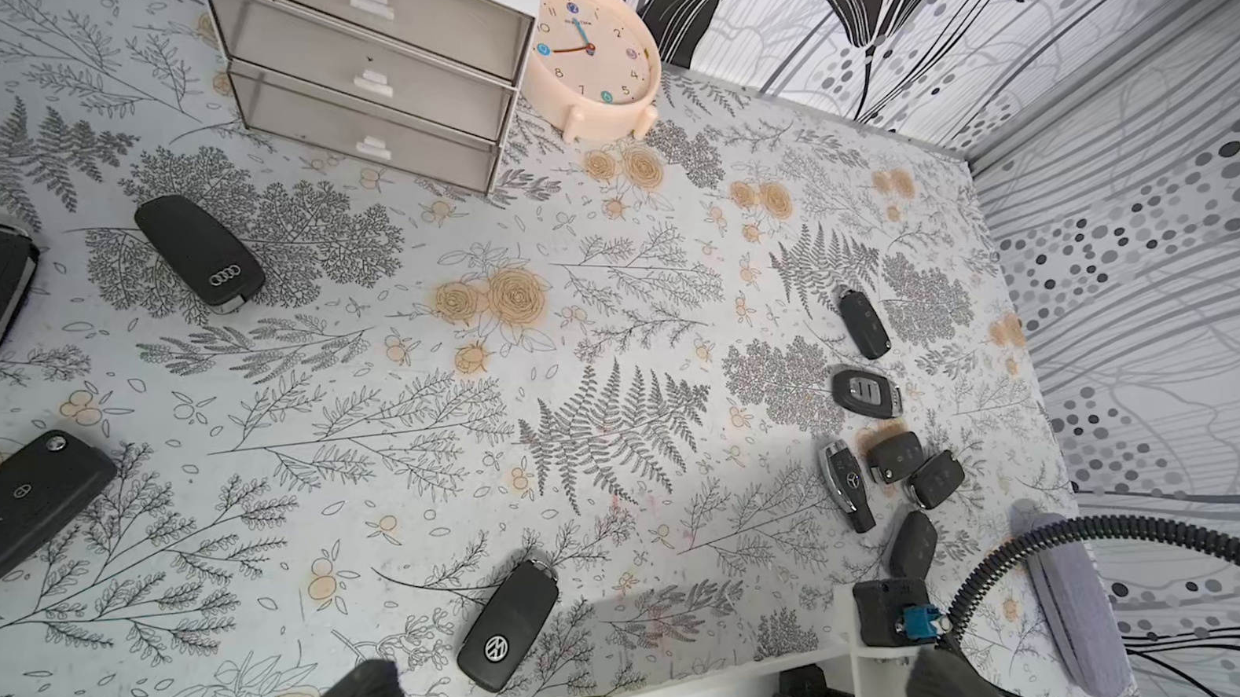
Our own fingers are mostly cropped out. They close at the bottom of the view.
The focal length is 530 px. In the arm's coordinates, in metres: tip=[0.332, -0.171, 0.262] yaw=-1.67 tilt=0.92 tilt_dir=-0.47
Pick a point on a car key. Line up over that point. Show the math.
Car key: pixel (504, 631)
Where the gripper would land: (460, 622)
Gap right in the picture ≈ 0.022 m
Gap up in the picture ≈ -0.004 m
Picture right, in the arm's axes = (cos(yaw), sin(yaw)) = (cos(-1.67), sin(-1.67)) = (-0.099, -0.995)
Picture up, in the arm's axes = (-sin(yaw), cos(yaw)) = (0.995, -0.099)
Move = gap right × picture right + gap up × picture up = 0.022 × (-0.099, -0.995) + (-0.004) × (0.995, -0.099) = (-0.006, -0.021) m
New position = tip + move = (0.332, -0.171) + (-0.006, -0.021) = (0.326, -0.192) m
Length of the move = √((-0.006)² + (-0.021)²) = 0.022 m
Lined up to begin with (within 0.02 m)? 0.022 ≥ 0.02, so no
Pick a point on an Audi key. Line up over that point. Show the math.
Audi key: pixel (210, 261)
Where the gripper would land: (460, 622)
Gap right in the picture ≈ -0.154 m
Gap up in the picture ≈ 0.174 m
Picture right, in the arm's axes = (cos(yaw), sin(yaw)) = (cos(-1.67), sin(-1.67)) = (-0.099, -0.995)
Picture up, in the arm's axes = (-sin(yaw), cos(yaw)) = (0.995, -0.099)
Move = gap right × picture right + gap up × picture up = -0.154 × (-0.099, -0.995) + 0.174 × (0.995, -0.099) = (0.188, 0.136) m
New position = tip + move = (0.332, -0.171) + (0.188, 0.136) = (0.520, -0.035) m
Length of the move = √(0.188² + 0.136²) = 0.232 m
Lined up to begin with (within 0.02 m)? 0.232 ≥ 0.02, so no
